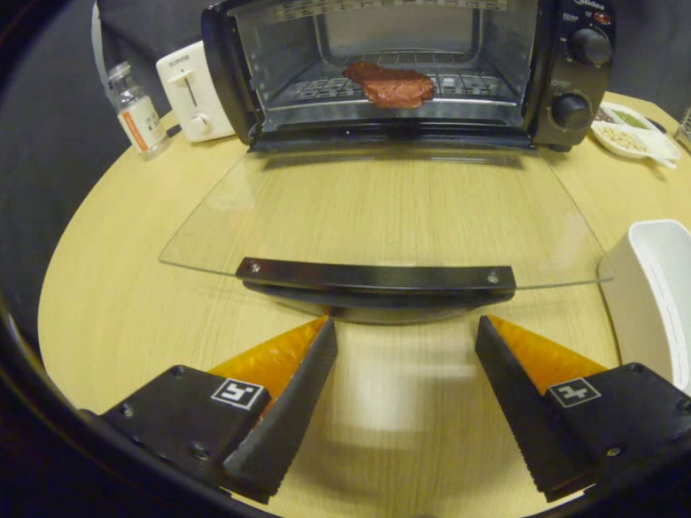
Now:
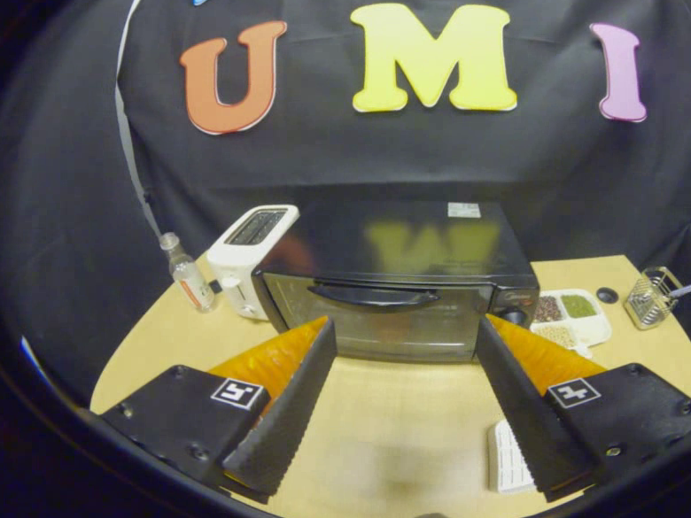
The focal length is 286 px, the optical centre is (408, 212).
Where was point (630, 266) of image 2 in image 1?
[666, 115]
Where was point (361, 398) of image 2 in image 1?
[360, 207]
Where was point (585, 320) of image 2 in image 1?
[647, 133]
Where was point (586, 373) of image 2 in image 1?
on the gripper
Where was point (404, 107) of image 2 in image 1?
out of view
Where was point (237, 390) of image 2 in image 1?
on the gripper
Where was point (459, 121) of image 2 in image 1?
out of view
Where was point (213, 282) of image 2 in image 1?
[172, 135]
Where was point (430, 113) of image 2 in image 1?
out of view
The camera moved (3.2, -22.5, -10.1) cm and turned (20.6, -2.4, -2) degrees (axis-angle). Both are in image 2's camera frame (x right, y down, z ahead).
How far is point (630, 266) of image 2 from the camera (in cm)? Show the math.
In image 1: (666, 115)
Lens distortion: too large to triangulate
Estimated depth ≈ 52.1 cm
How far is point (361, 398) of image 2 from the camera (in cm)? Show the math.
In image 1: (360, 207)
Lens distortion: too large to triangulate
Estimated depth ≈ 30.8 cm
